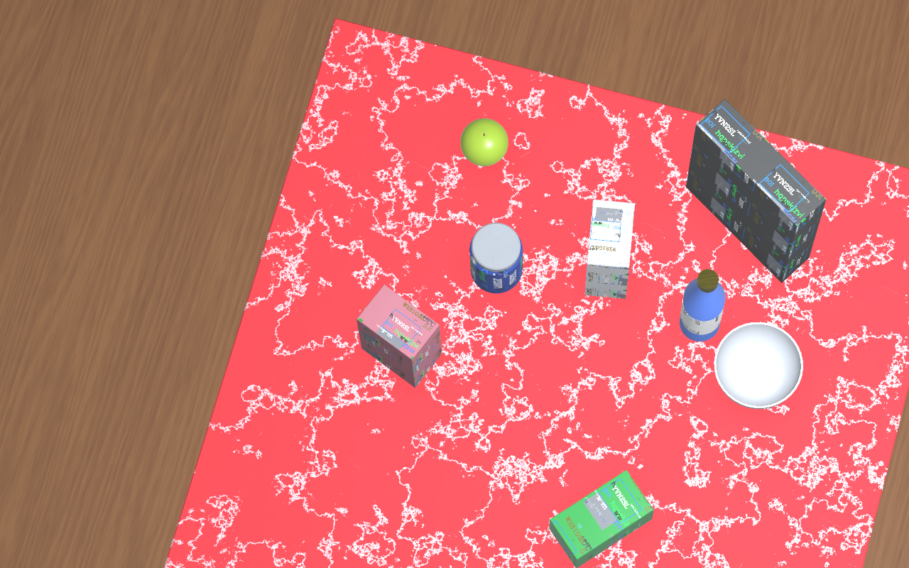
Query: Which of the box at pixel column 601, row 519 or pixel column 810, row 139 is the shorter distance from the camera? Answer in a sentence.
Result: Of the two, the box at pixel column 601, row 519 and pixel column 810, row 139, the one nearest the camera is the box at pixel column 601, row 519.
Query: How far off is the jar at pixel column 496, row 258 from whoever took this picture? Answer in a sentence.
Result: The distance between the camera and the jar at pixel column 496, row 258 comes out to 4.96 meters.
Query: How far back from the lens is pixel column 429, row 334? Answer in a sentence.
Result: Seen from the camera, pixel column 429, row 334 lies at a depth of 4.89 meters.
Query: Could you check which is nearer to the camera, pixel column 812, row 140 or the bottle at pixel column 702, row 307? Answer in a sentence.
Result: In the comparison between pixel column 812, row 140 and the bottle at pixel column 702, row 307, the closer to the camera is the bottle at pixel column 702, row 307.
Query: How far does pixel column 895, row 459 lie from the point of view of this shot? Answer in a sentence.
Result: The distance between the lens and pixel column 895, row 459 is 5.95 meters.
